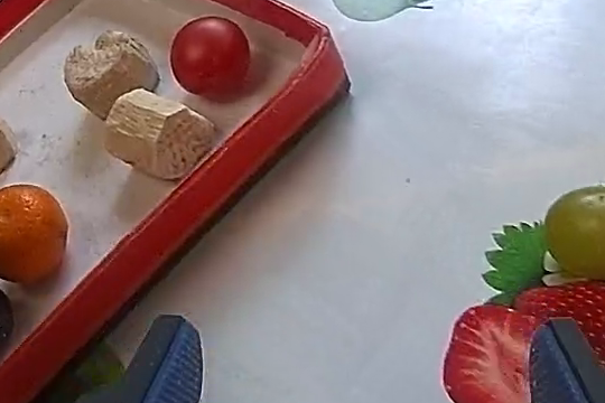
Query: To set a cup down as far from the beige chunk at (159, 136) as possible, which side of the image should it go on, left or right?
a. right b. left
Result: a
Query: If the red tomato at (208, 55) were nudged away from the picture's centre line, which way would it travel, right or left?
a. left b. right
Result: a
